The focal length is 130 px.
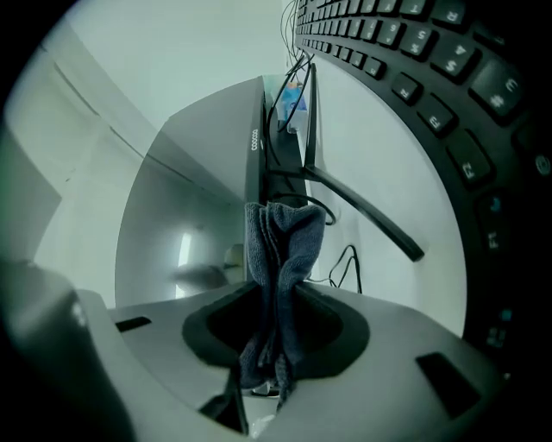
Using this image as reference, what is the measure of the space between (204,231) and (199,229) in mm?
154

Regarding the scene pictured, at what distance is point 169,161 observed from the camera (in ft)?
7.37

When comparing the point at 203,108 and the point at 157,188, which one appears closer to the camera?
the point at 203,108

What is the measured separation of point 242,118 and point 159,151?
190.9cm

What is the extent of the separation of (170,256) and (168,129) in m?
2.17

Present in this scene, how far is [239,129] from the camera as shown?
62.92 inches

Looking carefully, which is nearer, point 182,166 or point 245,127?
point 245,127

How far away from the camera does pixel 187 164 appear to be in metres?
2.42

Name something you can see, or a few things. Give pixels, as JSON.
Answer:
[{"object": "folded blue-grey cloth", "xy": [281, 258]}, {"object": "stand", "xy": [364, 210]}]

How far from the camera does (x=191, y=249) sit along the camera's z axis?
2720 mm

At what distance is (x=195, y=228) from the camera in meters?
2.85

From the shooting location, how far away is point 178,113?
3.793ft

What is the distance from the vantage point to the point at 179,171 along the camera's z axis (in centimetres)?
260.8

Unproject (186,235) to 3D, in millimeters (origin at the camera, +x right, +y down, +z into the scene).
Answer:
(-2030, 376, 2673)

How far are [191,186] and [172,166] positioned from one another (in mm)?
770

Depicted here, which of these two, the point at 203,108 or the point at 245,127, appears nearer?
the point at 203,108

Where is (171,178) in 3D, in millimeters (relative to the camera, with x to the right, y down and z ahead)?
(-2681, -1056, 2783)

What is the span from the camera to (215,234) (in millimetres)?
2836
